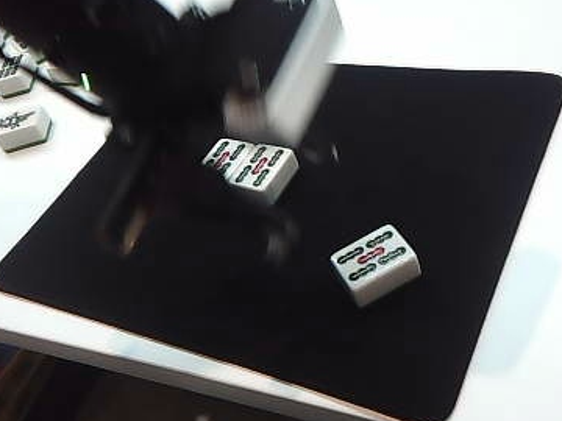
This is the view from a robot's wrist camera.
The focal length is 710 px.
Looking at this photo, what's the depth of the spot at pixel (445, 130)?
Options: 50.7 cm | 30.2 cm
50.7 cm
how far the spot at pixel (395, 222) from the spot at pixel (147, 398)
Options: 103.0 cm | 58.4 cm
103.0 cm
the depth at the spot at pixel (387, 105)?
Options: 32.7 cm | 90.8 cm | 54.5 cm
54.5 cm
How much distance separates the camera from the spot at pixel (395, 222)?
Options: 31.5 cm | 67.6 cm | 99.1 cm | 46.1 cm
46.1 cm
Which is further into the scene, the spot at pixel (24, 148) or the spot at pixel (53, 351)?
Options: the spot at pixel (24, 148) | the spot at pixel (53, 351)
the spot at pixel (24, 148)
